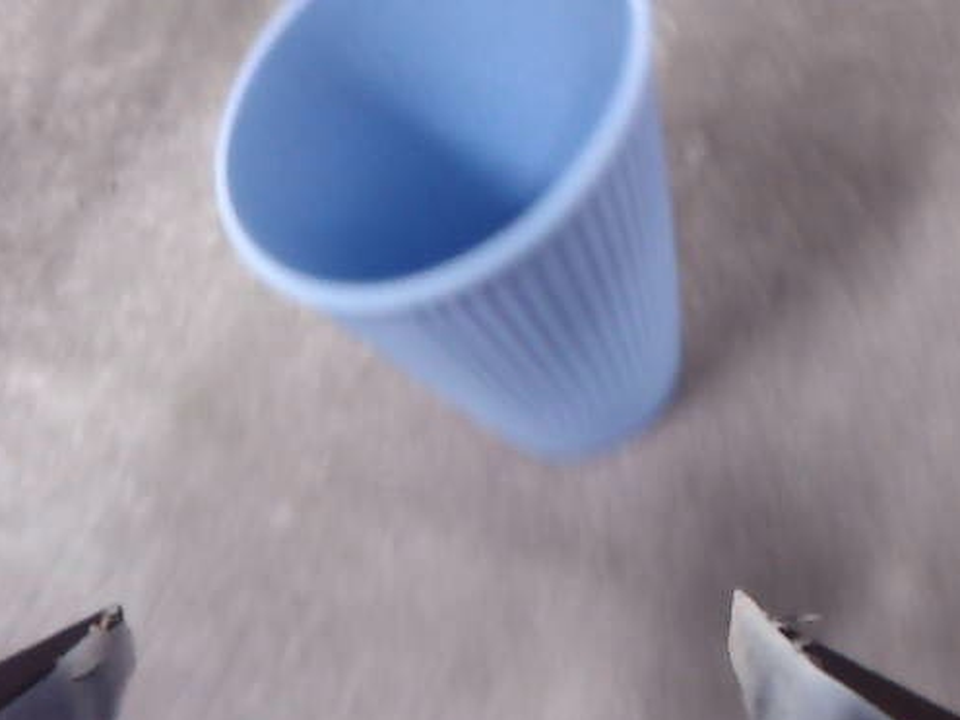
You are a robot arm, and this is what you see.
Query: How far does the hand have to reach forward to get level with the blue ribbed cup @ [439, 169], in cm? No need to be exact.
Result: About 10 centimetres.
